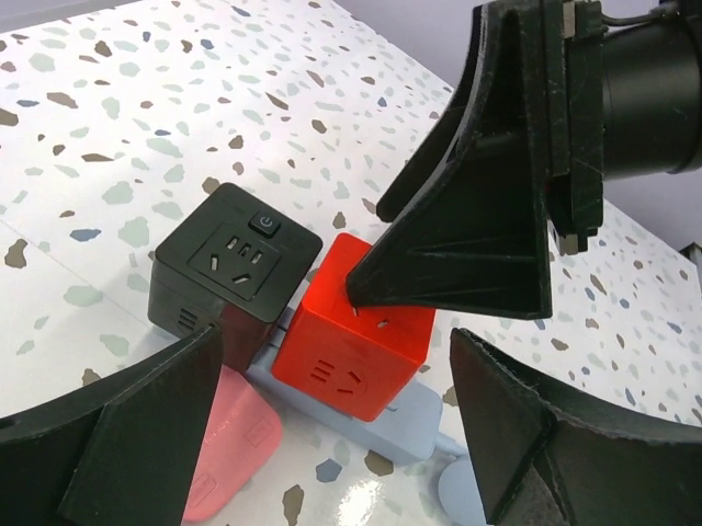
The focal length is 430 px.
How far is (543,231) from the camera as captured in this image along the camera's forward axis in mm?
133

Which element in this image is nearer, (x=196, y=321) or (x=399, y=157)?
(x=196, y=321)

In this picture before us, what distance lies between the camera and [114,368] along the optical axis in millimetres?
224

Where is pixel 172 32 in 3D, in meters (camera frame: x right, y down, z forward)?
(-0.176, -0.222, 0.401)

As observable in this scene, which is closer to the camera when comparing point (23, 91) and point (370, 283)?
point (370, 283)

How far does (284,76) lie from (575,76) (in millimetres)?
367

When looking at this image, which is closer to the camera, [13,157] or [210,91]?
[13,157]

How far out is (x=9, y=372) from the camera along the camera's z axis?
0.670 ft

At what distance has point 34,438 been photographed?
0.063 meters

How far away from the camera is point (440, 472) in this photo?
0.266 metres

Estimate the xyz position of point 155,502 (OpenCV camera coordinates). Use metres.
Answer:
(-0.047, 0.055, 0.098)

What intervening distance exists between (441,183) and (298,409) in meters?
0.169

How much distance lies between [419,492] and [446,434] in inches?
1.74

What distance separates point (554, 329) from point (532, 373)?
12.69 inches

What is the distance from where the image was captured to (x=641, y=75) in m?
0.142

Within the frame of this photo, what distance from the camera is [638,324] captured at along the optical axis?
0.450 meters

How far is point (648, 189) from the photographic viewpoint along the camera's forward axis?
590 mm
